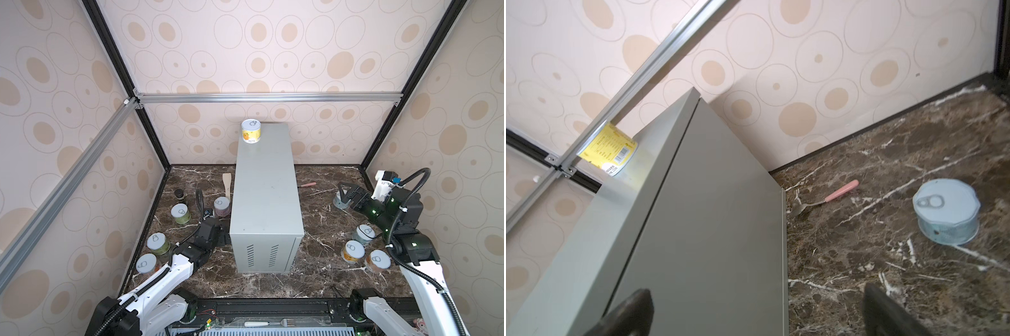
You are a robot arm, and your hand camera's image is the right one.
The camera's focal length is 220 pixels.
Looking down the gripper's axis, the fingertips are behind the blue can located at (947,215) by 18.7 centimetres.
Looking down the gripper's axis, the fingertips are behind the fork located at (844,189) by 35.7 centimetres.
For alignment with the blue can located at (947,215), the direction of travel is right.
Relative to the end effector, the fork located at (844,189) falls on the right.
